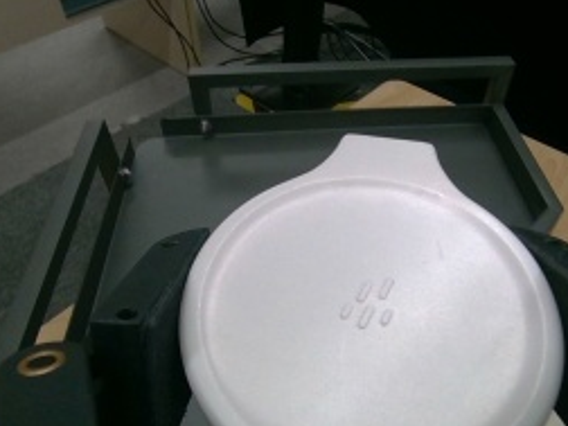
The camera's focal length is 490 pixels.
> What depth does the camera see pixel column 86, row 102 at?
Roughly 191.7 cm
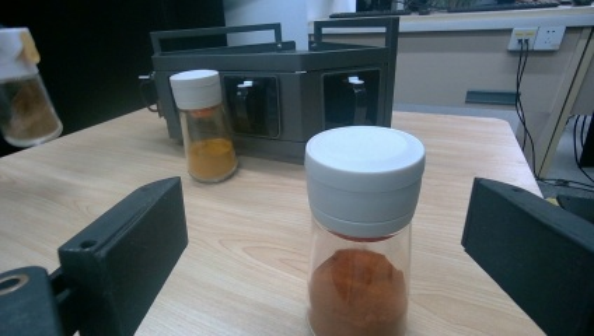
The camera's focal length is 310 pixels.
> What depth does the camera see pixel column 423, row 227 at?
Roughly 31.4 cm
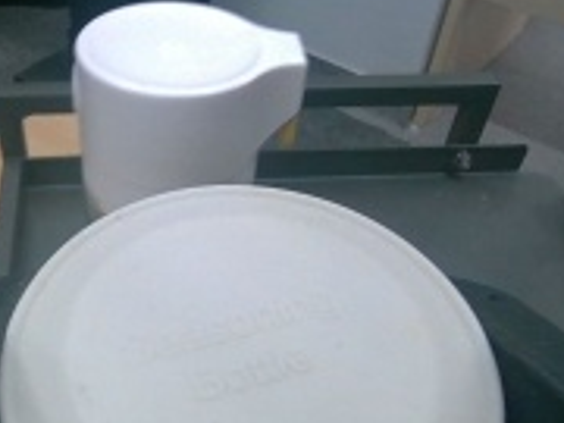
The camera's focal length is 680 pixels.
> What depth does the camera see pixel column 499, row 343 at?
Roughly 9.0 cm
